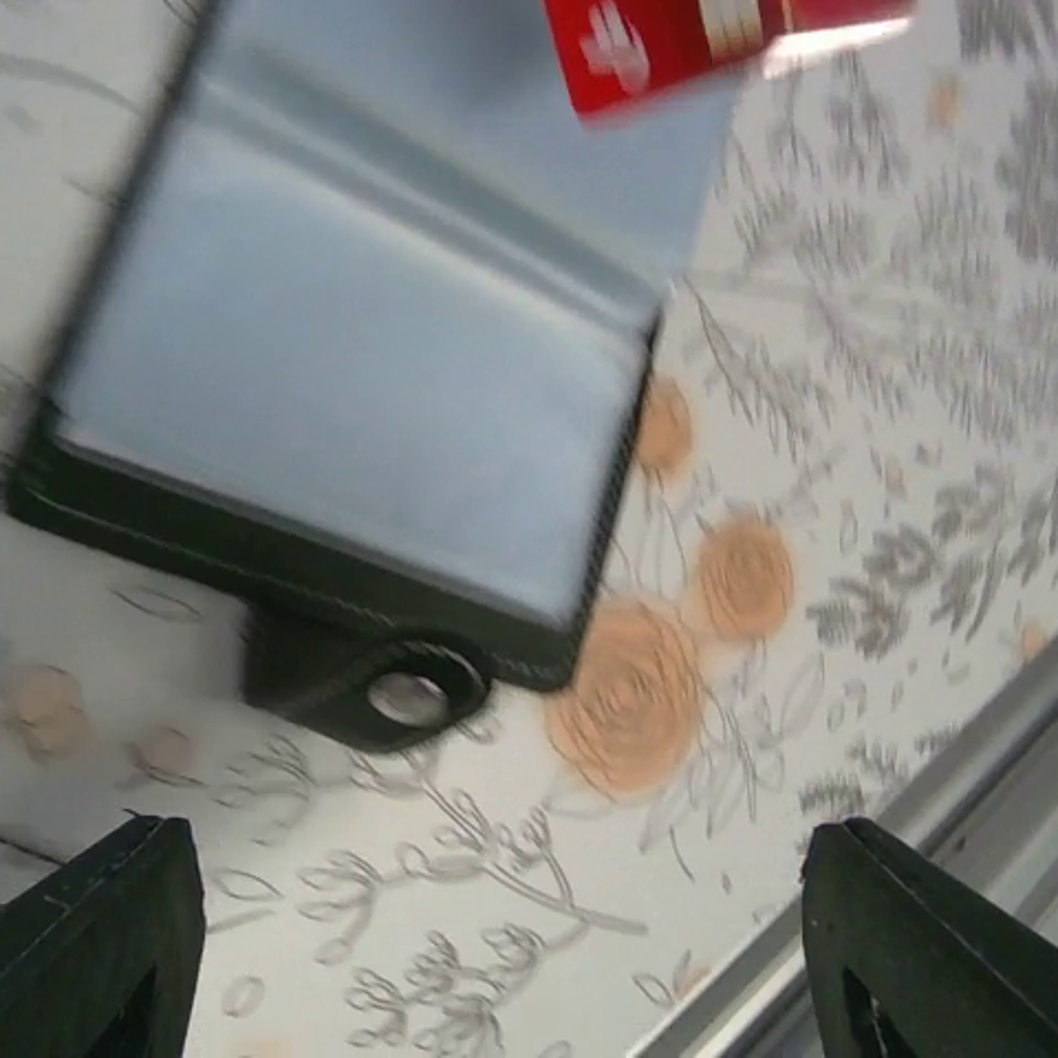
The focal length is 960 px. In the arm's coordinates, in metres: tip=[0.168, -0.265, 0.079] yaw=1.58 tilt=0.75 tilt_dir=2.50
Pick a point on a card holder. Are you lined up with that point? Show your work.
Card holder: at (338, 417)
Going straight down, the gripper lands at: (291, 789)
Offset right in the image ≈ 0.006 m
Offset up in the image ≈ 0.062 m
Image right, in the arm's axes = (cos(yaw), sin(yaw)) = (cos(1.58), sin(1.58)) = (-0.009, 1.000)
Image up, in the arm's axes = (-sin(yaw), cos(yaw)) = (-1.000, -0.009)
Move = offset right × image right + offset up × image up = 0.006 × (-0.009, 1.000) + 0.062 × (-1.000, -0.009) = (-0.062, 0.005) m
New position = tip + move = (0.168, -0.265) + (-0.062, 0.005) = (0.106, -0.260) m
Length of the move = √((-0.062)² + 0.005²) = 0.062 m
Lined up (within 0.02 m)? 0.062 ≥ 0.02, so no
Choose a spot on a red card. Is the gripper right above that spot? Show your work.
Red card: at (638, 45)
Going straight down, the gripper lands at: (291, 789)
Offset right in the image ≈ 0.036 m
Offset up in the image ≈ 0.114 m
Image right, in the arm's axes = (cos(yaw), sin(yaw)) = (cos(1.58), sin(1.58)) = (-0.009, 1.000)
Image up, in the arm's axes = (-sin(yaw), cos(yaw)) = (-1.000, -0.009)
Move = offset right × image right + offset up × image up = 0.036 × (-0.009, 1.000) + 0.114 × (-1.000, -0.009) = (-0.114, 0.035) m
New position = tip + move = (0.168, -0.265) + (-0.114, 0.035) = (0.054, -0.230) m
Length of the move = √((-0.114)² + 0.035²) = 0.119 m
Lined up (within 0.02 m)? 0.119 ≥ 0.02, so no
